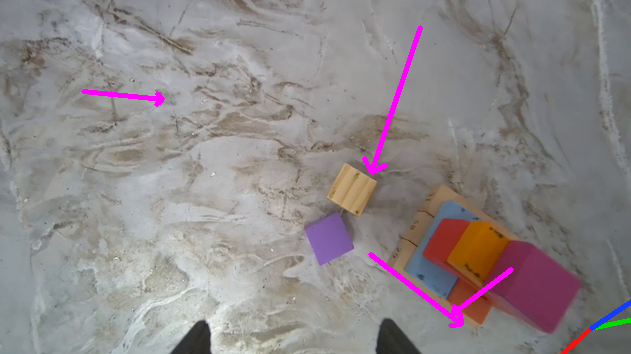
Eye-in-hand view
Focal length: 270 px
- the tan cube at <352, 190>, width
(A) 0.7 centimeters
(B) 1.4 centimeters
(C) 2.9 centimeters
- (C) 2.9 centimeters
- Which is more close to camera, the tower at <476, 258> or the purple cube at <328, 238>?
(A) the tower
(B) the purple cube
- (A) the tower
